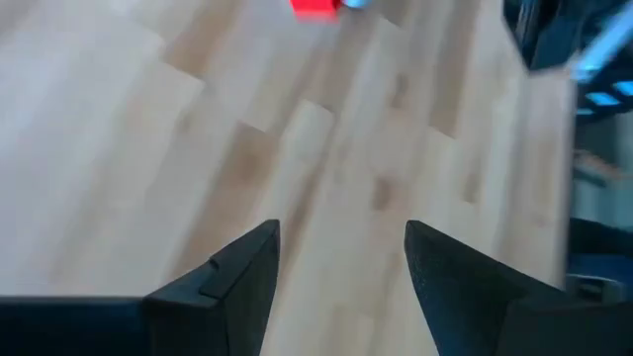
Query: Compared to pixel (497, 270), how much farther from the lens is pixel (51, 49)? No need to be exact.
Result: The camera's distance to pixel (51, 49) is greater than its distance to pixel (497, 270) by 16 centimeters.
Query: Please estimate how far pixel (118, 277) lies from pixel (146, 17). No need to be exact.
Result: Pixel (118, 277) and pixel (146, 17) sit about 21 centimeters from each other.
Query: Work out which of pixel (232, 120) and pixel (363, 75) is closer to the camera.
Result: Of pixel (232, 120) and pixel (363, 75), the one in front from the camera's view is pixel (232, 120).
Query: Please report the distance between the lens and pixel (118, 277). No need to be exact.
Result: Pixel (118, 277) has a depth from the camera of 22 centimeters.
Query: For this image, is the camera closer to pixel (146, 17) or not, when compared with pixel (361, 93)? Yes or no?
Result: Yes
Query: How far is pixel (363, 75) located from pixel (232, 120)? No need to be exact.
Result: Taking depth into account, pixel (363, 75) and pixel (232, 120) are 15 centimeters apart.
Query: Work out how far pixel (497, 270) is from pixel (361, 93). No need to be exact.
Result: From pixel (497, 270) to pixel (361, 93) it is 28 centimeters.
